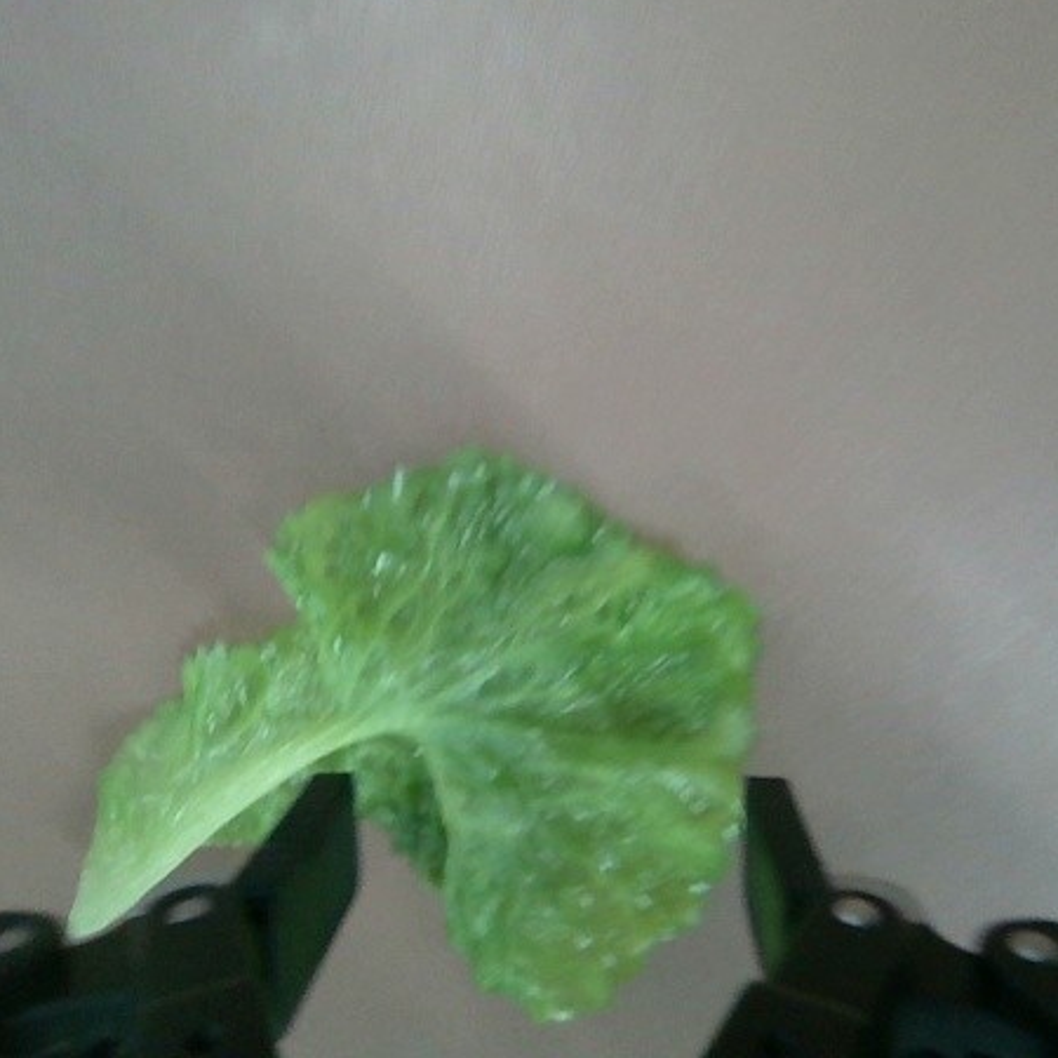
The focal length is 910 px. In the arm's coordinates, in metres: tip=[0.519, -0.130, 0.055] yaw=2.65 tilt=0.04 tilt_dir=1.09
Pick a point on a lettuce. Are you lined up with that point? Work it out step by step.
Lettuce: pixel (520, 675)
Going straight down, the gripper lands at: (559, 748)
Error right in the picture ~ -0.009 m
Error up in the picture ~ 0.015 m
Picture right, in the arm's axes = (cos(yaw), sin(yaw)) = (cos(2.65), sin(2.65)) = (-0.882, 0.472)
Picture up, in the arm's axes = (-sin(yaw), cos(yaw)) = (-0.472, -0.882)
Move = error right * picture right + error up * picture up = -0.009 * (-0.882, 0.472) + 0.015 * (-0.472, -0.882) = (0.001, -0.017) m
New position = tip + move = (0.519, -0.130) + (0.001, -0.017) = (0.520, -0.147) m
Length of the move = sqrt(0.001**2 + (-0.017)**2) = 0.017 m
Lined up (within 0.02 m)? 0.017 < 0.02, so yes
